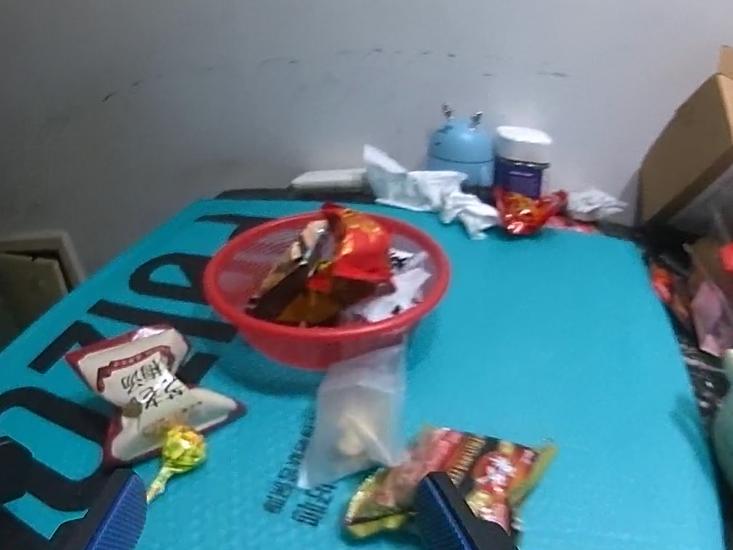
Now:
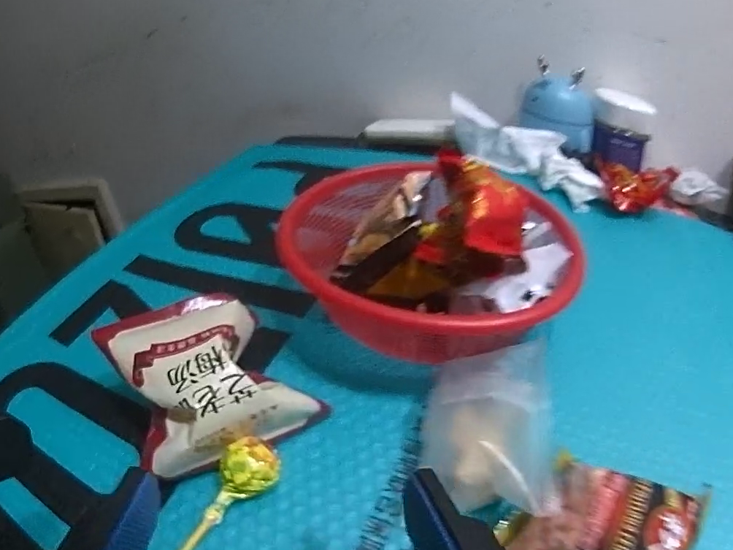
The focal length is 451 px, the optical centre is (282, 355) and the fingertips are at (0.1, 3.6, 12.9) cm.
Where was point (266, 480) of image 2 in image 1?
[195, 457]
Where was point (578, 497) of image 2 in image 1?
[422, 449]
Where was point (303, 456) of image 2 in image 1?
[225, 442]
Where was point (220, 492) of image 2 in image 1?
[162, 468]
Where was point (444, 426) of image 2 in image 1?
[328, 413]
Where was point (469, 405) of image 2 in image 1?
[342, 393]
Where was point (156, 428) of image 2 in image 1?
[114, 424]
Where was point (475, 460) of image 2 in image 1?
[352, 435]
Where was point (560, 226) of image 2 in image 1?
[435, 253]
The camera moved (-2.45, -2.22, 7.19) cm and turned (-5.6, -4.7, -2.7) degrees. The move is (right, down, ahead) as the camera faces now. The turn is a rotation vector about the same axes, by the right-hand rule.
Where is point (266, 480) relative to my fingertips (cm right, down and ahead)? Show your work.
Same point in image 1: (195, 457)
Lens distortion: small
Without the rotation = (195, 457) rotated by (5.6, 4.7, 2.7) degrees = (230, 407)
Parallax in y = 407 - 480 = -73 px
Pixels from centre = 407 - 355 = 52 px
Depth = (focal length * move down - pixels from centre * move ahead) / parallax = (451 * (-2.22) - 52 * 7.19) / (-73) = (-1001.22 - 373.88) / (-73) = -1375.1 / (-73) = 18.8 cm
Right of the camera: about -0.6 cm
Down from the camera: about 5.4 cm
From the fingertips = (right, down, depth) - fingertips = (-0.6, 5.4, 18.8) - (0.1, 3.6, 12.9) = (-0.7, 1.8, 5.9) cm
Is that point where the fingertips would close? no
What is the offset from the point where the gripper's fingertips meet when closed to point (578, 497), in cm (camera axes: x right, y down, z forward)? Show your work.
Same point in image 1: (422, 449)
Lens distortion: too large to triangulate
Depth by eye: about 13.1 cm
Right of the camera: about 10.7 cm
Down from the camera: about 5.1 cm
From the fingertips = (right, down, depth) - fingertips = (10.7, 5.1, 13.1) - (0.1, 3.6, 12.9) = (10.6, 1.5, 0.2) cm
Is that point where the fingertips would close? no
